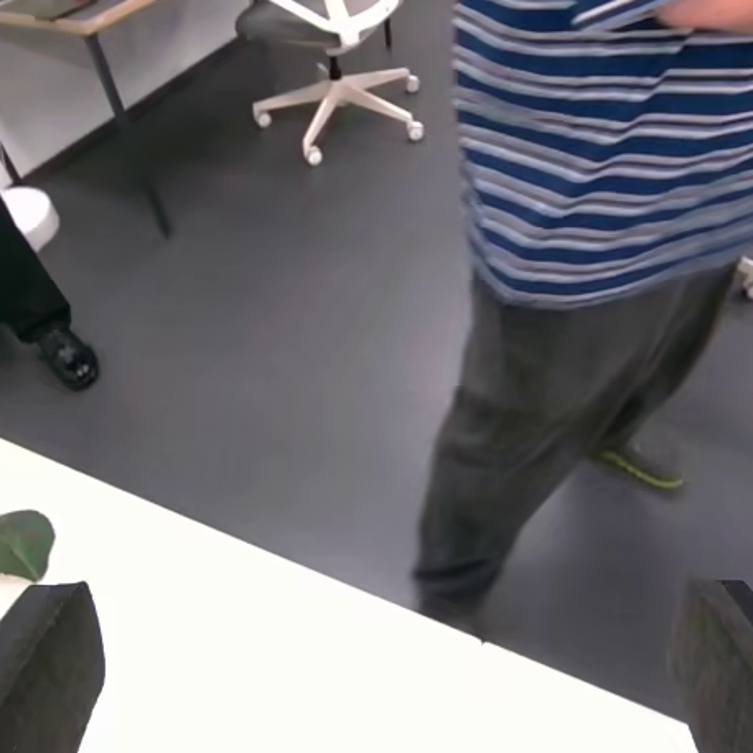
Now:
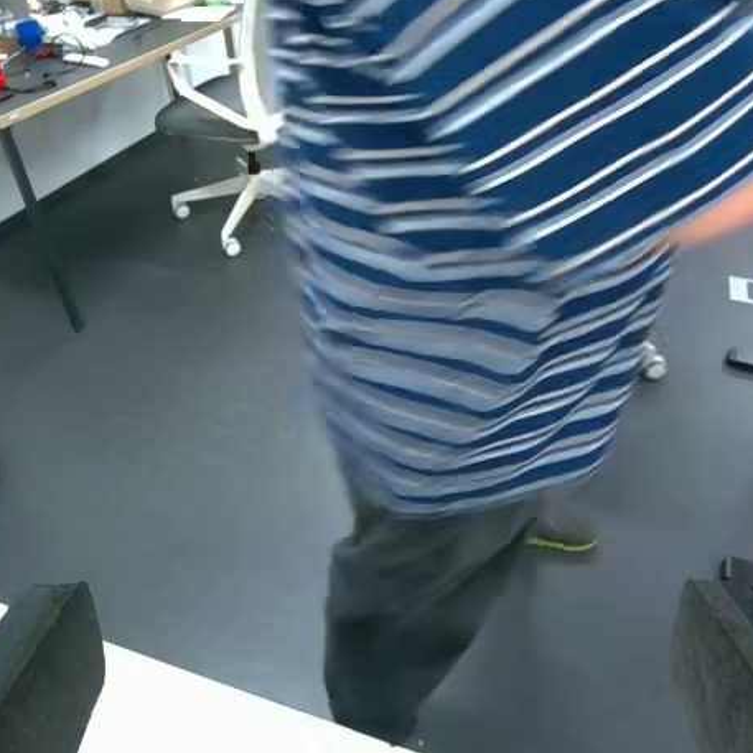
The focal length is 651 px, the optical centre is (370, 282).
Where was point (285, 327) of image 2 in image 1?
[368, 236]
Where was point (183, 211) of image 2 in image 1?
[265, 120]
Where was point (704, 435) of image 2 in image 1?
out of view
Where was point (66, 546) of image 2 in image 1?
[164, 438]
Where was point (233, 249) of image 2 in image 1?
[314, 158]
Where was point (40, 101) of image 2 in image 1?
[124, 4]
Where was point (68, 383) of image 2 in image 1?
[160, 287]
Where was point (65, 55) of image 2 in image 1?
out of view
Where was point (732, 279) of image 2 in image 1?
out of view
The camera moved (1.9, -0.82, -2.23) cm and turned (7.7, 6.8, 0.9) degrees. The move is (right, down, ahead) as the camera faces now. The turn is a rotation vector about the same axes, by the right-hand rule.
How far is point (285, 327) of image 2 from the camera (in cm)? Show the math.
Match in image 1: (368, 236)
Lens distortion: small
Without the rotation = (368, 236) rotated by (-7.7, -6.8, -0.9) degrees = (290, 324)
Disparity in x = 290 - 285 = 5 px, too small to triangulate
Estimated depth ≈ 198.6 cm
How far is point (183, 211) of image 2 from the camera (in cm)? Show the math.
Match in image 1: (265, 120)
Lens distortion: small
Without the rotation = (265, 120) rotated by (-7.7, -6.8, -0.9) degrees = (185, 210)
Disparity in x = 185 - 183 = 2 px, too small to triangulate
Estimated depth ≈ 259.8 cm
